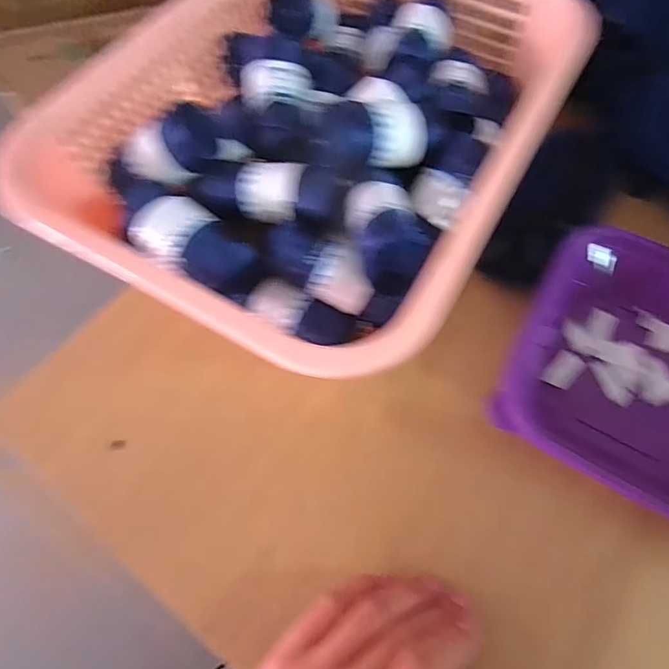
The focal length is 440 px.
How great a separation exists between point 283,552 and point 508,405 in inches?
6.69

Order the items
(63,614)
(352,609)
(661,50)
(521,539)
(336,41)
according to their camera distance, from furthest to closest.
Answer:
(63,614)
(336,41)
(661,50)
(521,539)
(352,609)

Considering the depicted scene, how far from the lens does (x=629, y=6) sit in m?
0.312

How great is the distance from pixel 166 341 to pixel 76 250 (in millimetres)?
95

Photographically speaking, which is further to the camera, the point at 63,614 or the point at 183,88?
the point at 63,614

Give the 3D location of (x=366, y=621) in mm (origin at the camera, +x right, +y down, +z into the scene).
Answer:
(18, 151, 229)

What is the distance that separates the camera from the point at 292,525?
28.5 cm

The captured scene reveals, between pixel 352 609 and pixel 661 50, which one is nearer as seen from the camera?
pixel 352 609

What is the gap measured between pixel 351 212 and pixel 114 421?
220 millimetres

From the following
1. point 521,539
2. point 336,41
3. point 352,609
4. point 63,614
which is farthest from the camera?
point 63,614

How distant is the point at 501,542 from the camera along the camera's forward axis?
272 millimetres

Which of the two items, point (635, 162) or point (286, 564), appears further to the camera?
point (635, 162)

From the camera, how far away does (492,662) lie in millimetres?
248

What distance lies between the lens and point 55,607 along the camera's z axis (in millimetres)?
1256

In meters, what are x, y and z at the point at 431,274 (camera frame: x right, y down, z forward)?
(0.055, -0.033, 0.236)

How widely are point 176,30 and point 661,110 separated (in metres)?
0.391

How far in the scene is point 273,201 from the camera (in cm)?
29.4

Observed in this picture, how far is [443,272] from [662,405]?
202 millimetres

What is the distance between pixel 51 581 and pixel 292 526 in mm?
1322

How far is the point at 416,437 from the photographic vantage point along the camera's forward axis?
0.986ft

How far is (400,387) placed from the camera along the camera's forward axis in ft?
1.020

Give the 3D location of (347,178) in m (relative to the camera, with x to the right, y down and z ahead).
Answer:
(0.010, -0.105, 0.294)

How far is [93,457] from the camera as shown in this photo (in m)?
0.315
